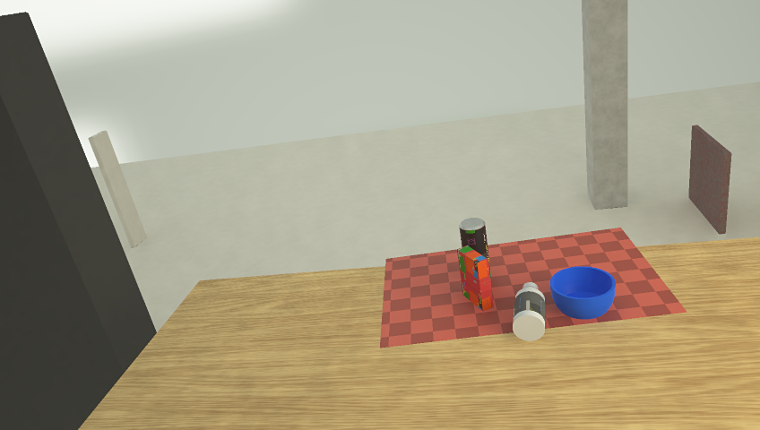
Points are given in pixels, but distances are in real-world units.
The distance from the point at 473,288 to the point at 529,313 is 15.0 centimeters.
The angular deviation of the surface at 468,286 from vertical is 0°.
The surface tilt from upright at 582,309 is 9°.
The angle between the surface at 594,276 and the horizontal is 85°.
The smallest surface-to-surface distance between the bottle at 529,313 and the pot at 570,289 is 1.5 centimeters.
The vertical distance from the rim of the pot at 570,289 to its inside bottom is 4.8 centimeters.
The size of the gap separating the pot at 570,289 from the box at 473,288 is 10.8 centimeters.
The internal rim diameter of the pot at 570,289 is 10.5 centimeters.
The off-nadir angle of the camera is 66°.
